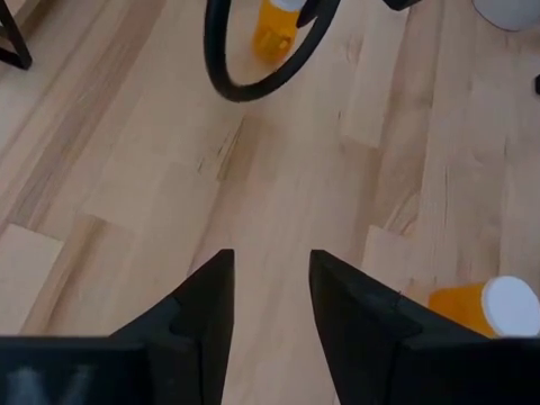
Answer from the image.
In this image, the depth of the spot at (354, 101) is roughly 0.379m.
The range from the camera to the spot at (378, 98) is 0.389m.
Comparing the spot at (395, 348) with the spot at (502, 134), the nearer to the camera is the spot at (395, 348).
Measured in 3D, the distance from the spot at (378, 98) to the spot at (342, 203) is 0.129m.
